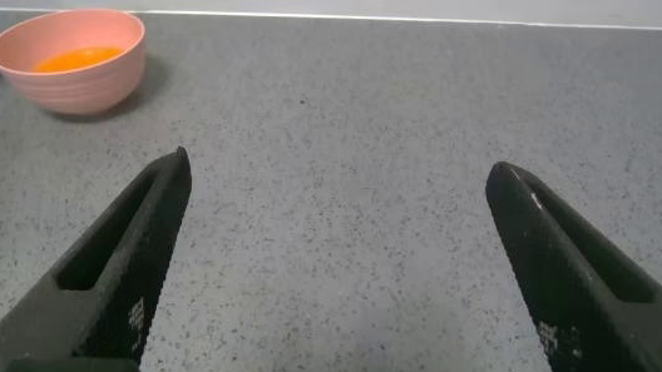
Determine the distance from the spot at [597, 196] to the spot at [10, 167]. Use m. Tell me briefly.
0.532 metres
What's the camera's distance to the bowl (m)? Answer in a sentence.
The depth is 0.359 metres.
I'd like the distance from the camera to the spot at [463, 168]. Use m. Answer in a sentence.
That's 0.386 metres.
